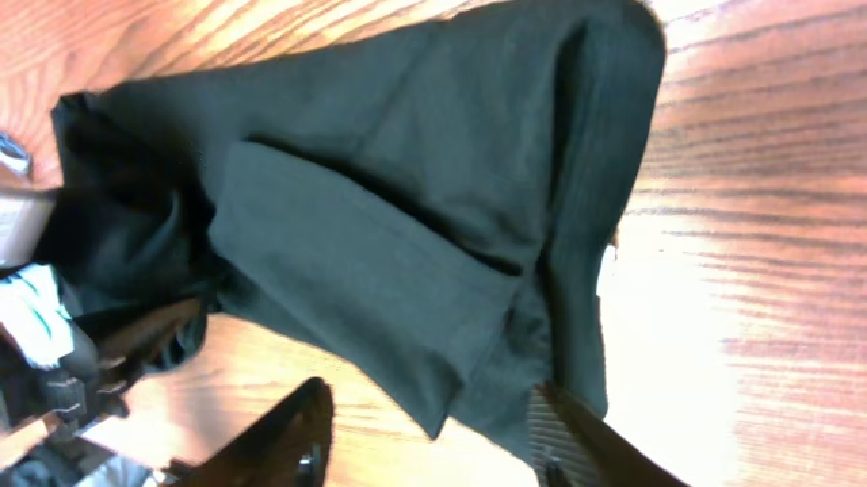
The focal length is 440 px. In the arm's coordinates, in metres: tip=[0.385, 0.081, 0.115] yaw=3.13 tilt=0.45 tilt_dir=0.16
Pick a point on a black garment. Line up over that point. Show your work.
Black garment: pixel (374, 184)
Where the gripper would land: (536, 226)
Gap right in the image: about -0.080 m
Gap up in the image: about -0.001 m
Image right, in the arm's axes = (cos(yaw), sin(yaw)) = (cos(3.13), sin(3.13)) = (-1.000, 0.012)
Image up, in the arm's axes = (-sin(yaw), cos(yaw)) = (-0.012, -1.000)
Move = gap right * image right + gap up * image up = -0.080 * (-1.000, 0.012) + (-0.001) * (-0.012, -1.000) = (0.080, 0.000) m
New position = tip + move = (0.385, 0.081) + (0.080, 0.000) = (0.465, 0.081) m
Distance to move = sqrt(0.080^2 + 0.000^2) = 0.080 m
Already lined up (within 0.02 m)? 0.080 >= 0.02, so no
